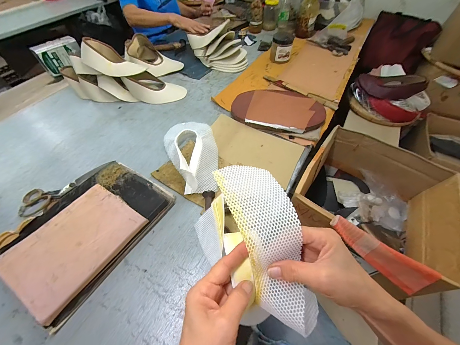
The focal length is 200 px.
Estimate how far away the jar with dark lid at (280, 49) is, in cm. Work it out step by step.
Edge pixels: (284, 31), (278, 63)
Actual size ≈ 14.5 cm
Apparent size = √((284 − 278)² + (63 − 31)²) = 33 px
Depth = focal length × actual size ÷ apparent size = 200 × 14.5 ÷ 33 = 87.9 cm
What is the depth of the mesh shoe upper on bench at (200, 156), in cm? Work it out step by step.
Edge pixels: (190, 121), (189, 194)
Actual size ≈ 20.2 cm
Apparent size = √((190 − 189)² + (194 − 121)²) = 73 px
Depth = focal length × actual size ÷ apparent size = 200 × 20.2 ÷ 73 = 55.3 cm
